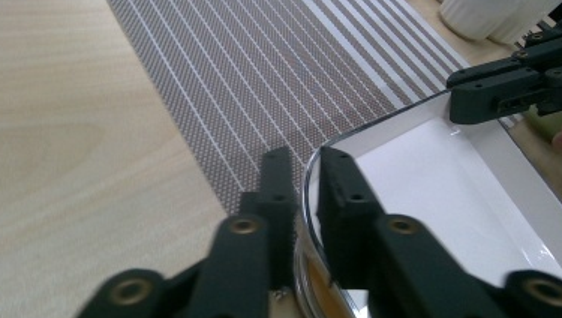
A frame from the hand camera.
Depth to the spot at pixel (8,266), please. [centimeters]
10.4 cm
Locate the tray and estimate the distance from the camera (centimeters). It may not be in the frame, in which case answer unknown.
(435,192), 18.1 cm
